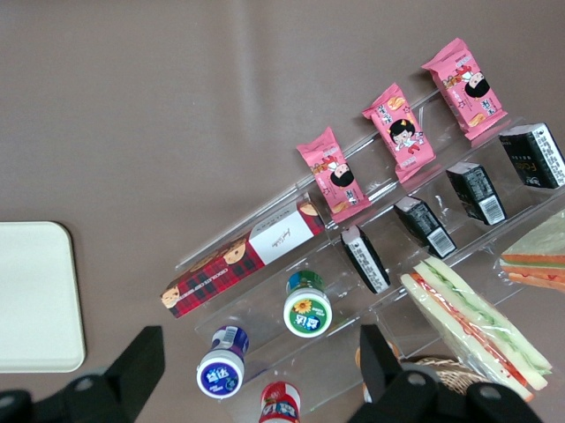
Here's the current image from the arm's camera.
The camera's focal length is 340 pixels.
Prompt: What's the length of the vector from the point at (184, 66) to the plaid cookie box at (244, 270) in centimeters? Tell me briefly.
Response: Around 31.8 centimeters, point to point.

Prompt: How far does the camera sit from the point at (298, 25) in centimeters? Tell me briefly.
Response: Depth: 49.4 centimeters.

